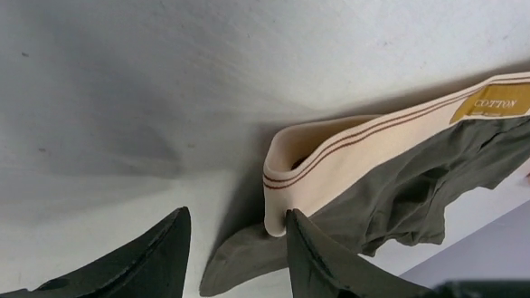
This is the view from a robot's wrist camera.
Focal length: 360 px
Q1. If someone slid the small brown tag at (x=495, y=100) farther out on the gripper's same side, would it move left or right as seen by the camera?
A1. right

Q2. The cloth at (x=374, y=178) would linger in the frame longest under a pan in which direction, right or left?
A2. right

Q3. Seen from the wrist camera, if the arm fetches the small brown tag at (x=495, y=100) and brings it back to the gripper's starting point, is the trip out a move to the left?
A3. no

